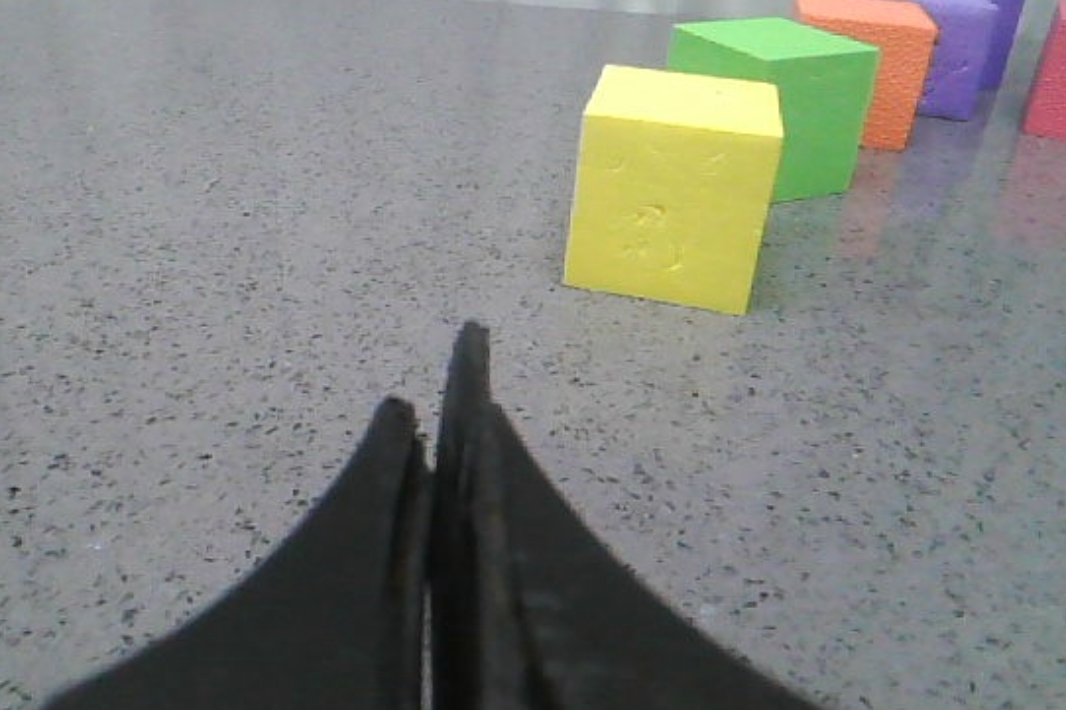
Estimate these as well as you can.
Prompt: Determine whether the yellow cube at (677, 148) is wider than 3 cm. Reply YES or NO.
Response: YES

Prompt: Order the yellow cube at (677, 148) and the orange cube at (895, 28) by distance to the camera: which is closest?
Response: the yellow cube

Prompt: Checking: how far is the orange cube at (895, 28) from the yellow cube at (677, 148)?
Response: ~21.0 cm

